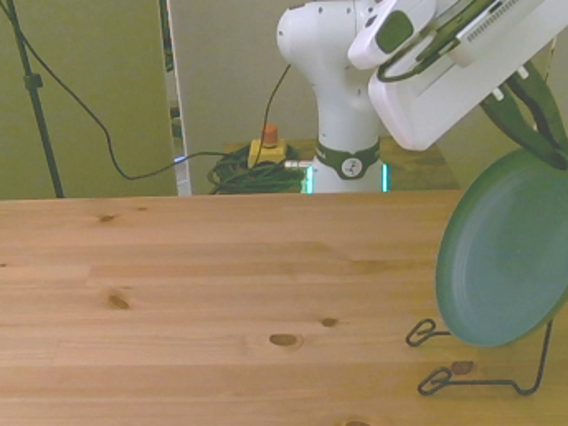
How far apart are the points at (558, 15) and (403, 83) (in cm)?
13.8
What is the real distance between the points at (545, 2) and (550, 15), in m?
0.011
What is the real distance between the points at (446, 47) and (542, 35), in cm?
8.0
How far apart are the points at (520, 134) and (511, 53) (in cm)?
6.9
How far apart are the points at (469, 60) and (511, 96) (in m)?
0.051
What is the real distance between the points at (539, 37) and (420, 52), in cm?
10.4
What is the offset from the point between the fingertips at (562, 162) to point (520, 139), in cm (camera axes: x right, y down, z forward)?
-3.9, -1.9, -0.7
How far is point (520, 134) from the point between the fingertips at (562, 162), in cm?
5.3
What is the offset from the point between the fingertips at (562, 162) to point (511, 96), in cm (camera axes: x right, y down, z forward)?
-5.7, -5.2, -2.9
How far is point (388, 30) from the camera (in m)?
0.502
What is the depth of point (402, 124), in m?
0.530
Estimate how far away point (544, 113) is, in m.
0.550
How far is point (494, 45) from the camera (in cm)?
52.7
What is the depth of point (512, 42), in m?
0.528
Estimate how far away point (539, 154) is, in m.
0.567
